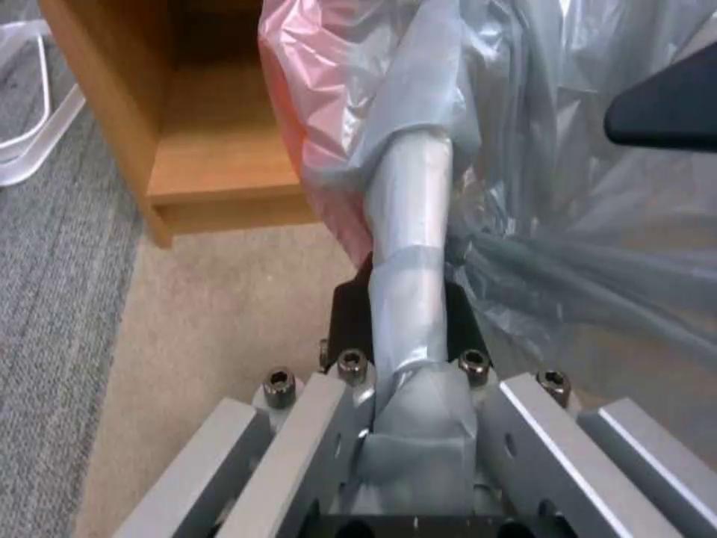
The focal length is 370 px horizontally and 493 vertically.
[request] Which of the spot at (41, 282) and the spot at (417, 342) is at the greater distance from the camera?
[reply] The spot at (41, 282).
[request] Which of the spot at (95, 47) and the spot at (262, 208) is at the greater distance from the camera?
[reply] The spot at (262, 208).
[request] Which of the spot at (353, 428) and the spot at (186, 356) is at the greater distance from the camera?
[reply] The spot at (186, 356).
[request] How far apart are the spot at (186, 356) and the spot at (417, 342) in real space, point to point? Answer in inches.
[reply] 14.5 inches.
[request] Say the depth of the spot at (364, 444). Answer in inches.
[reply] 3.7 inches.
